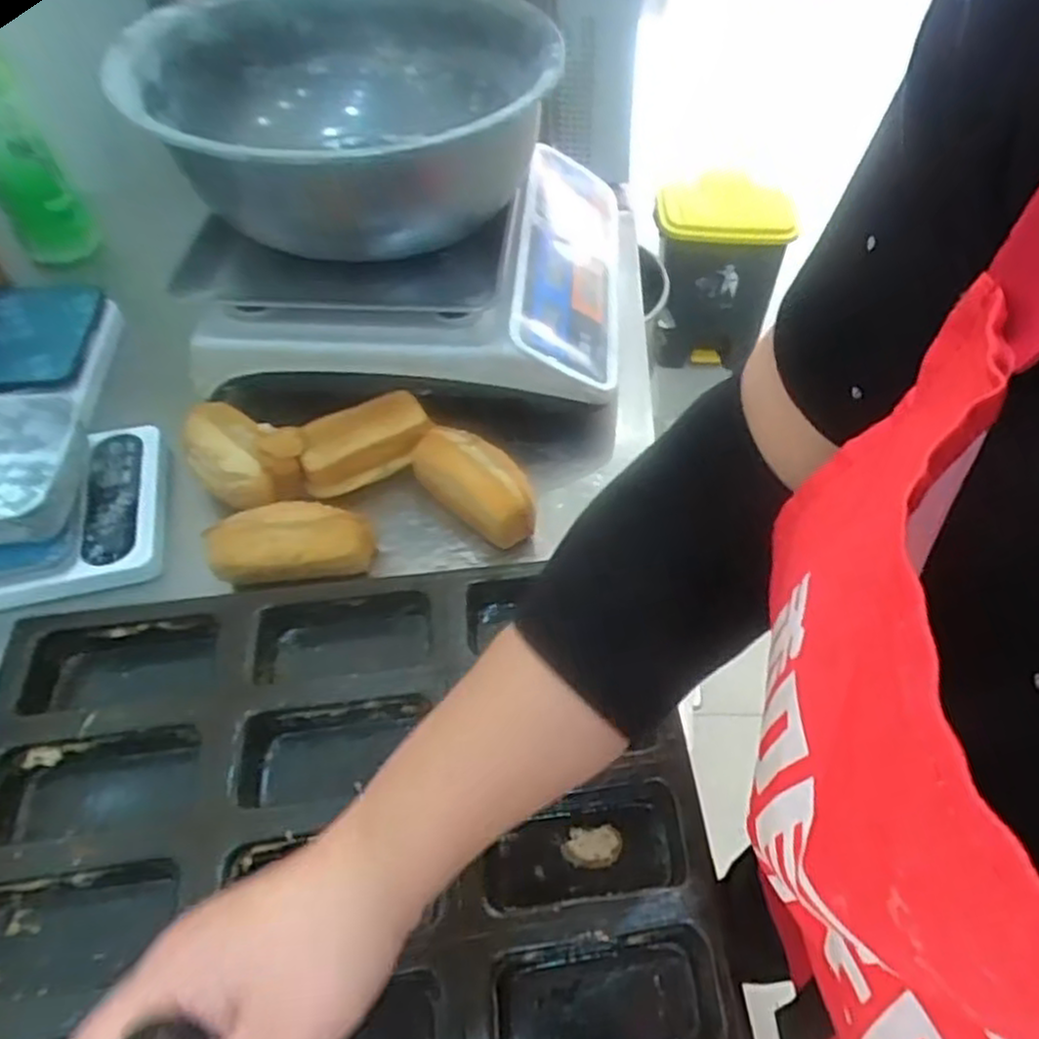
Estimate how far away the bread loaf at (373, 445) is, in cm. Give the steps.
Edges: (300, 467), (431, 419)
Real size: about 10.5 cm
Size in pixels = sqrt((431 - 300)^2 + (467 - 419)^2) = 140 px
Focal length: about 770 px
Distance = focal length * real size / size in pixels = 770 * 10.5 / 140 = 57.8 cm
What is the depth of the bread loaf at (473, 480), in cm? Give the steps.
Edges: (422, 436), (533, 532)
Real size: about 10.8 cm
Size in pixels = sqrt((533 - 422)^2 + (532 - 436)^2) = 147 px
Distance = focal length * real size / size in pixels = 770 * 10.8 / 147 = 56.6 cm
